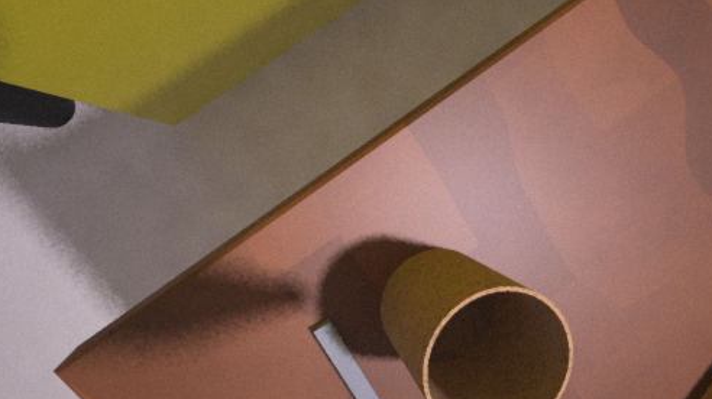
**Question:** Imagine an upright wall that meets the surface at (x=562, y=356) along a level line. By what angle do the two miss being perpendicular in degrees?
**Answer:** 88 deg.

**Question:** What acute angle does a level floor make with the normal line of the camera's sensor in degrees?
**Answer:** 79 deg.

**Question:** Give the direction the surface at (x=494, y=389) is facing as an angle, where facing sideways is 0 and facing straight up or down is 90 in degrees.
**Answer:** 0 deg.

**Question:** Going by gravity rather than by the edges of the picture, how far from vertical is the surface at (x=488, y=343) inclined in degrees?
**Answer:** 2 deg.

